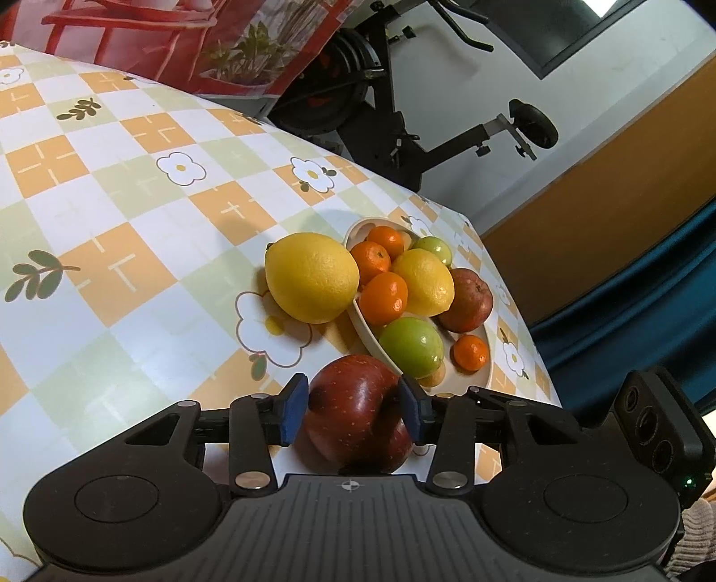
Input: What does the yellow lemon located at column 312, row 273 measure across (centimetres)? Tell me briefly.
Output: Best guess: 5.6 centimeters.
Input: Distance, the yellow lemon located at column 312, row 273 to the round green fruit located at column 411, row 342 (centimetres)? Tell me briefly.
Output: Looks like 8.5 centimeters.
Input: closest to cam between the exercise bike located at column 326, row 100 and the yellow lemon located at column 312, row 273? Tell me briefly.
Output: The yellow lemon, by the look of it.
